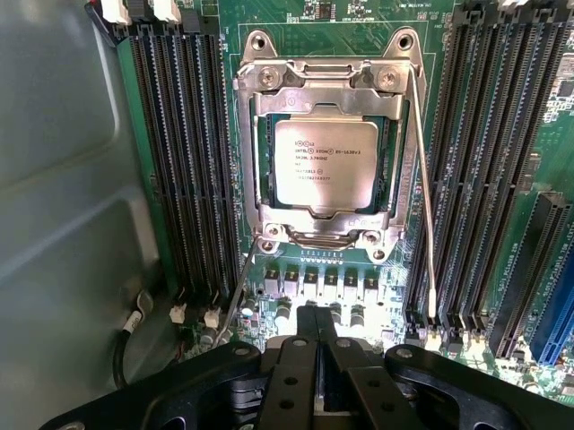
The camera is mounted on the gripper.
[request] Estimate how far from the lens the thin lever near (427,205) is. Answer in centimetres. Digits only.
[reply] 15.4
